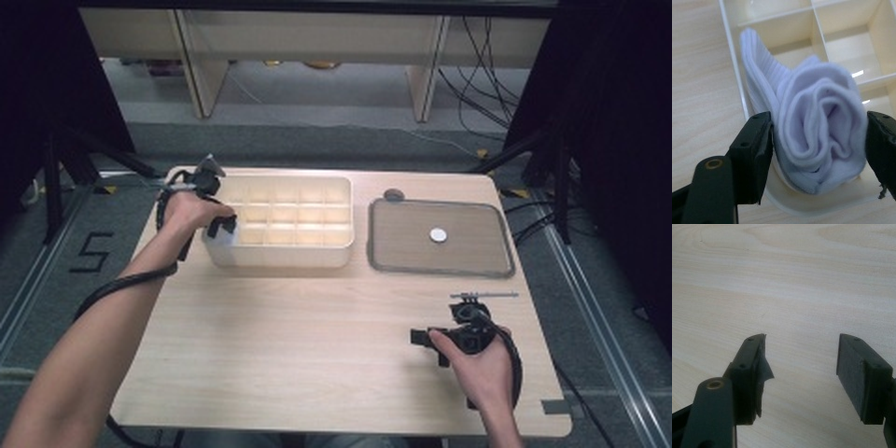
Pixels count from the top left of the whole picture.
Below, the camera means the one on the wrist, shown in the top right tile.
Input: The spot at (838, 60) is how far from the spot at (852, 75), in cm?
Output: about 2.0 cm
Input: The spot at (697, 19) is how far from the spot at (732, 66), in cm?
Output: about 6.0 cm
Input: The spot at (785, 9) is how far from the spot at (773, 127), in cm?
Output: about 14.9 cm
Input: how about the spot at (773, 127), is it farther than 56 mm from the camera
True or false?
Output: true
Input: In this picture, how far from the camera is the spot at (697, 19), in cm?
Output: about 20.7 cm
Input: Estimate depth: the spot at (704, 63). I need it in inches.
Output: about 8.0 in
